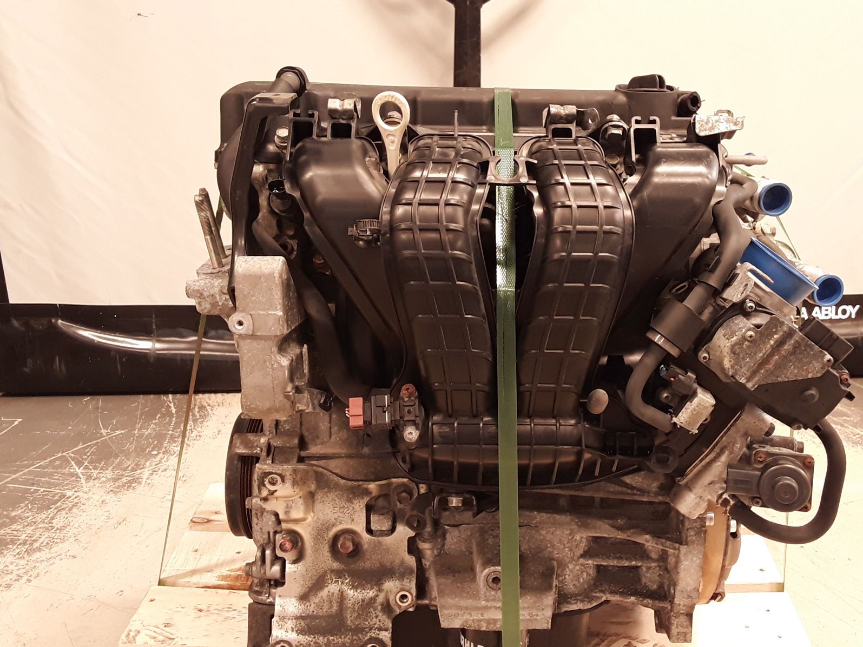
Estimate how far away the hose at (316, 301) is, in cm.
91.0
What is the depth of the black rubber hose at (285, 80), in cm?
95.0
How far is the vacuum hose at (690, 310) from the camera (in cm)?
88.5
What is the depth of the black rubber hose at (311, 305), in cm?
91.0
